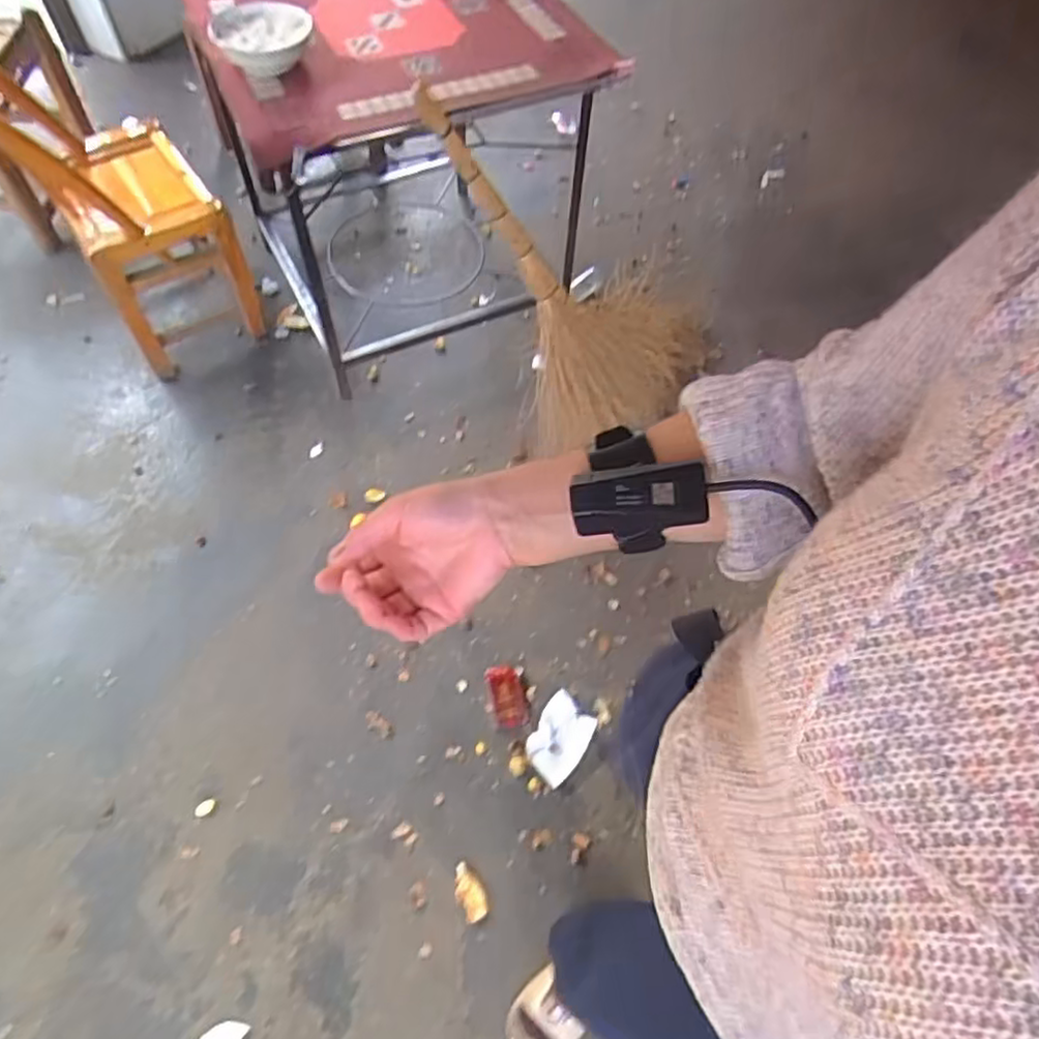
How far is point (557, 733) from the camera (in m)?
1.262
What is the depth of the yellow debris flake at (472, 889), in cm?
115.1
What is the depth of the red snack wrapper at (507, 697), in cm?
130.7
